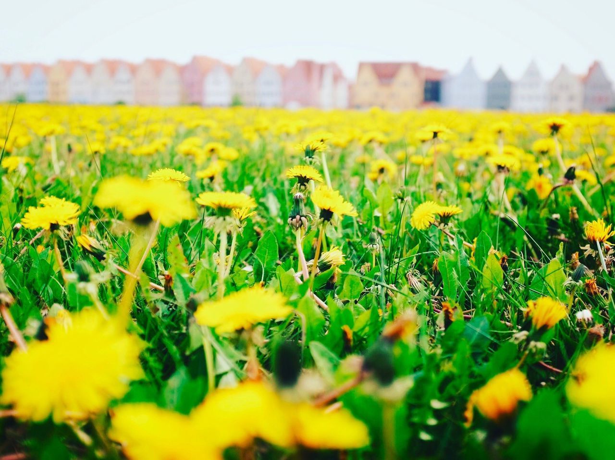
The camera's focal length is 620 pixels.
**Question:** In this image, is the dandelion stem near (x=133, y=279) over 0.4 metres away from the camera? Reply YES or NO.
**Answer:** NO

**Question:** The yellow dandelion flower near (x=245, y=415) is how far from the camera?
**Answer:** 0.245 metres

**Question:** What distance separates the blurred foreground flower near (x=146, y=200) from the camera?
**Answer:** 0.252 metres

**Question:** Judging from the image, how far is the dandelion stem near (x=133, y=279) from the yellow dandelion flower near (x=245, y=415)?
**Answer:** 0.071 metres

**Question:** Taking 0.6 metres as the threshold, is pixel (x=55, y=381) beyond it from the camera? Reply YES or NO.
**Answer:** NO

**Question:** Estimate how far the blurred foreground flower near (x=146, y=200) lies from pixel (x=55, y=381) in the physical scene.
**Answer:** 0.080 metres

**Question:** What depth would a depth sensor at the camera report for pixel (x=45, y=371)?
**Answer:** 0.247 metres

